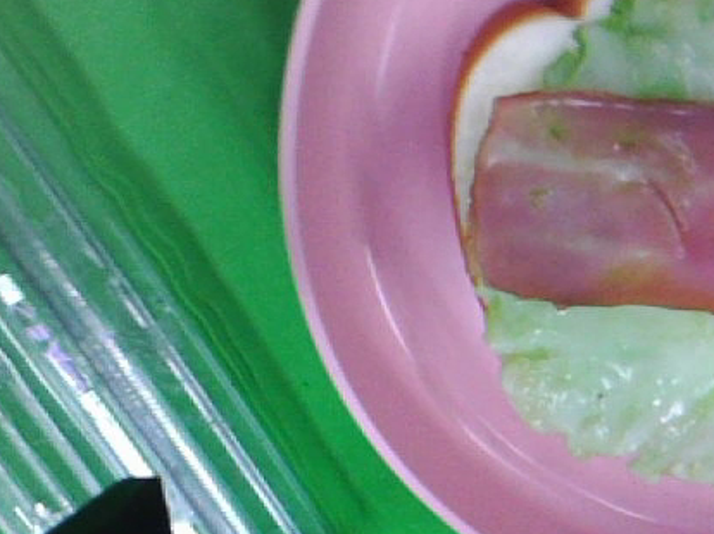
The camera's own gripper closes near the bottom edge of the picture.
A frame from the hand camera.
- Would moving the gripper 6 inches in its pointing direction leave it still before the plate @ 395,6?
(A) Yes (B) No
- (B)
